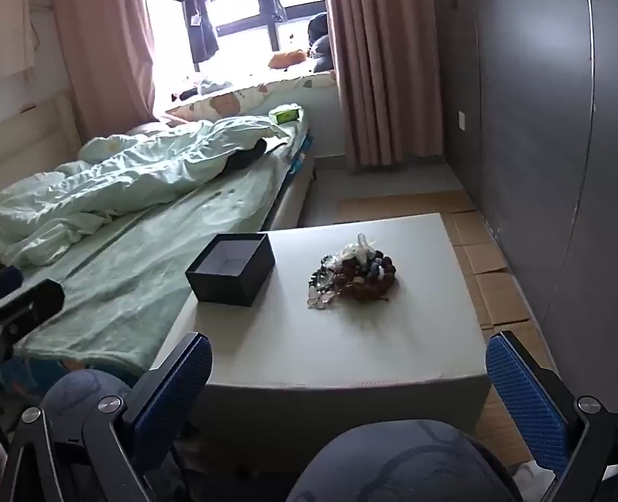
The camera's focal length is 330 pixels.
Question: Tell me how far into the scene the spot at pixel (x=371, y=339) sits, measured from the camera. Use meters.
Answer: 0.378

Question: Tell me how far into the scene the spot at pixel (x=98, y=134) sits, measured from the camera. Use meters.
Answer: 2.003

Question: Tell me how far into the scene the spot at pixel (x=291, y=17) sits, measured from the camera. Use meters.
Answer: 2.272

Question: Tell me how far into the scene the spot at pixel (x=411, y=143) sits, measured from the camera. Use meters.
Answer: 1.818

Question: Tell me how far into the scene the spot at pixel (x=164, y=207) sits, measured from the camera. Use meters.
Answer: 0.919

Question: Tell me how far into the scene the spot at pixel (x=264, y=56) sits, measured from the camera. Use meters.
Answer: 2.434

